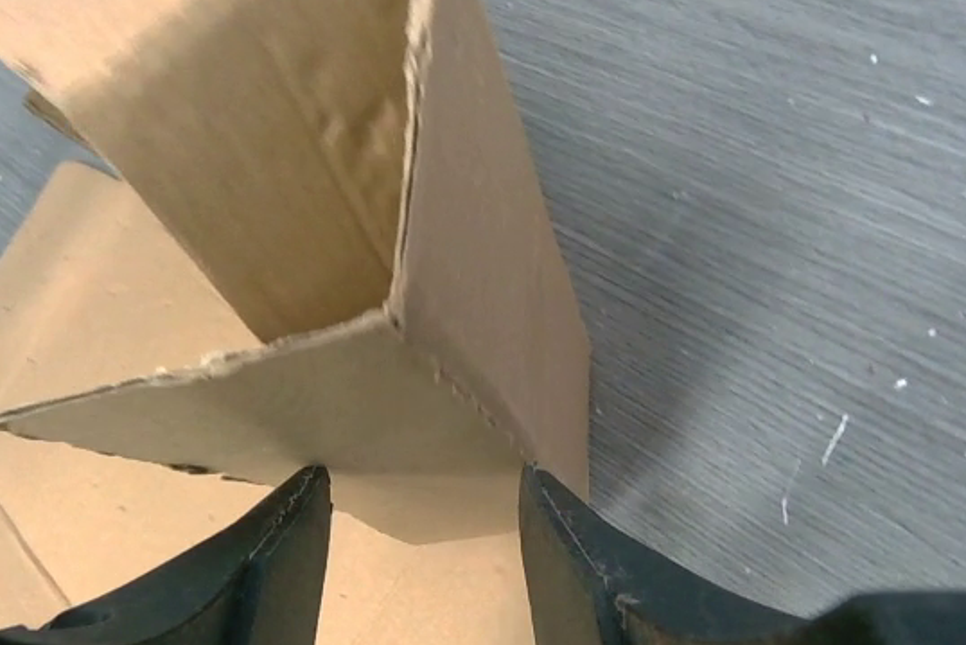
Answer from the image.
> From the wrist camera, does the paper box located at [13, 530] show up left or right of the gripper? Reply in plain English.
The paper box located at [13, 530]? left.
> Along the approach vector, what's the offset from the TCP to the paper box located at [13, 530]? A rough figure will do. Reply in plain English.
That'd be 99 mm.
